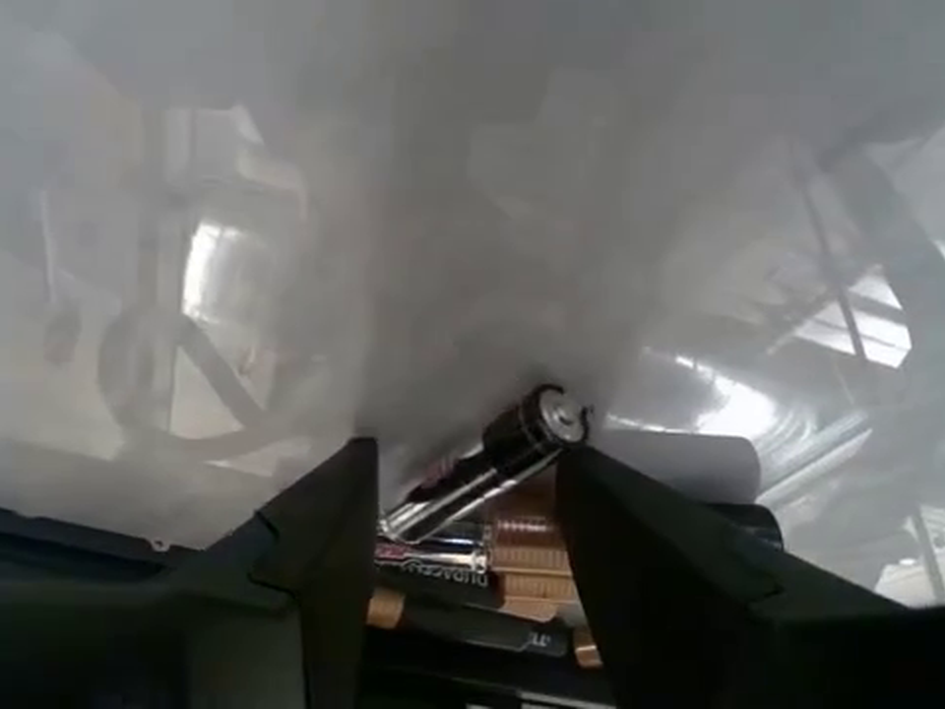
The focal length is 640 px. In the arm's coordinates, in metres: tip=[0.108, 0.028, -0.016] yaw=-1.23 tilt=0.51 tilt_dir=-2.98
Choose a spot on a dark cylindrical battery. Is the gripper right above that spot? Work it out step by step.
Dark cylindrical battery: at (518, 438)
Going straight down, the gripper lands at: (454, 472)
Error right in the picture ≈ 0.009 m
Error up in the picture ≈ 0.015 m
Picture right, in the arm's axes = (cos(yaw), sin(yaw)) = (cos(-1.23), sin(-1.23)) = (0.334, -0.942)
Picture up, in the arm's axes = (-sin(yaw), cos(yaw)) = (0.942, 0.334)
Move = error right × picture right + error up × picture up = 0.009 × (0.334, -0.942) + 0.015 × (0.942, 0.334) = (0.017, -0.003) m
Target = tip + move = (0.108, 0.028) + (0.017, -0.003) = (0.125, 0.025) m
Length of the move = √(0.017² + (-0.003)²) = 0.017 m
Lined up (within 0.02 m)? 0.017 < 0.02, so yes
